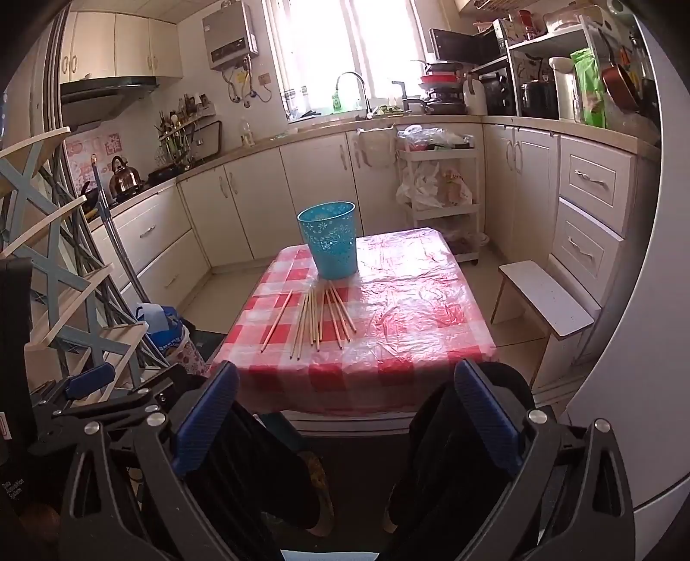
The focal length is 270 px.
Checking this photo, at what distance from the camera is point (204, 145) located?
5.333ft

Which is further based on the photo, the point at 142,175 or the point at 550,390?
the point at 142,175

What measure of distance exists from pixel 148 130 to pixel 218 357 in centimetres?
226.3

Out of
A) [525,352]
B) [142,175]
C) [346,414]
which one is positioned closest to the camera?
[346,414]

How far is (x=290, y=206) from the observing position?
4.910 feet

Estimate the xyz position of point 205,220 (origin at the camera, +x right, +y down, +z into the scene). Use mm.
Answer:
(-952, -462, 1565)

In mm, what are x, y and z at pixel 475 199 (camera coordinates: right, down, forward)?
(653, -455, 1179)

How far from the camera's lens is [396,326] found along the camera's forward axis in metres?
0.47

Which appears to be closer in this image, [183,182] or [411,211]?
[411,211]

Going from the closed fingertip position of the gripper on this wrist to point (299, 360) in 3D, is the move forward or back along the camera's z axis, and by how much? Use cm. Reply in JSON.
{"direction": "forward", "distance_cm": 31.1}

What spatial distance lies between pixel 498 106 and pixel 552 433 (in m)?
1.68

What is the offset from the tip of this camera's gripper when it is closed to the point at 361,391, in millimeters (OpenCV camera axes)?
(23, 132, 287)

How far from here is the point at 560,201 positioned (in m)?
0.66

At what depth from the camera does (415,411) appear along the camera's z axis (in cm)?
44.1

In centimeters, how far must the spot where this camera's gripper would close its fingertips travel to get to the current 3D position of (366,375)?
29.1

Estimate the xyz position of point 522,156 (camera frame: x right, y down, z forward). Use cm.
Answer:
(73.2, -55.6, 82.9)

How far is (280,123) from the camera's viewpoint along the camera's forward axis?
1649 mm

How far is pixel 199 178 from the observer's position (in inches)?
54.84

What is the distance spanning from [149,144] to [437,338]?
2516mm

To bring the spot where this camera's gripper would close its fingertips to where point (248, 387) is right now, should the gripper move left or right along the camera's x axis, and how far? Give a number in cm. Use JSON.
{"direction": "left", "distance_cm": 18.4}

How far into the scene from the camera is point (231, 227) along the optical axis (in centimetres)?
159.2

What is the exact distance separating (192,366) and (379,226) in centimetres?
122.0

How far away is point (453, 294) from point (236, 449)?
473 mm

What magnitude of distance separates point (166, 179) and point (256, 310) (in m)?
1.68

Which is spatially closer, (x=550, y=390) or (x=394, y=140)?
(x=550, y=390)

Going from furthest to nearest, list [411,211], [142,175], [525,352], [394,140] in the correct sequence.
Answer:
[142,175]
[411,211]
[394,140]
[525,352]

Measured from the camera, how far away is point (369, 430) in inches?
28.26
